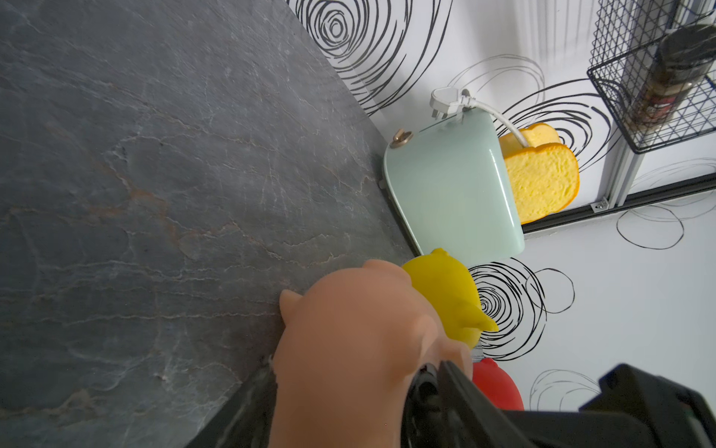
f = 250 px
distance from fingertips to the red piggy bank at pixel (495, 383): 0.377 m.
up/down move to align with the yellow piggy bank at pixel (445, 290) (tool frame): 0.090 m down.
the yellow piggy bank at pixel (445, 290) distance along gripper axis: 0.147 m.
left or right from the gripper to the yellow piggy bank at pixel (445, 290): Right.
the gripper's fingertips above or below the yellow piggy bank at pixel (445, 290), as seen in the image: Below.
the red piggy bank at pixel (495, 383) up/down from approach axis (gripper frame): 0.269 m down.
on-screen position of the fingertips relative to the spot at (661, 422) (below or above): Above.
